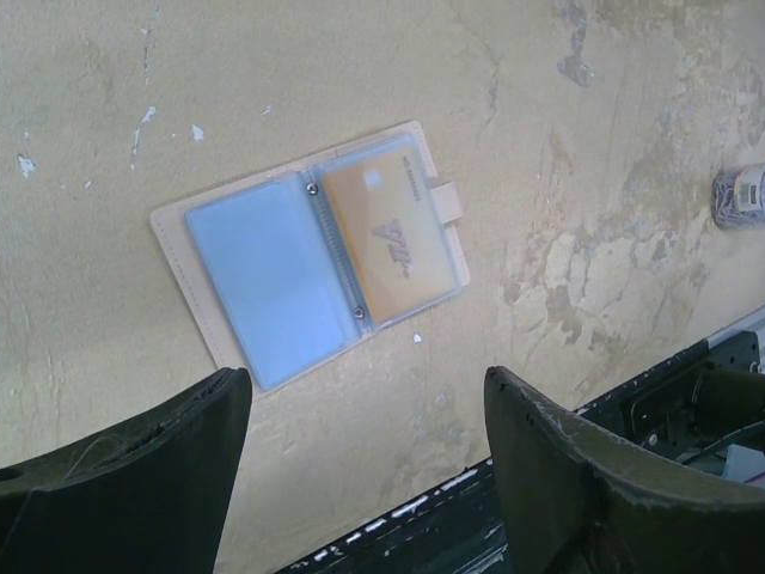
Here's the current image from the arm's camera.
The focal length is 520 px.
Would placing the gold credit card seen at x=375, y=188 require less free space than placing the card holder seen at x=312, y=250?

yes

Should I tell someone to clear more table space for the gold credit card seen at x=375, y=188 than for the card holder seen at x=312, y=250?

no

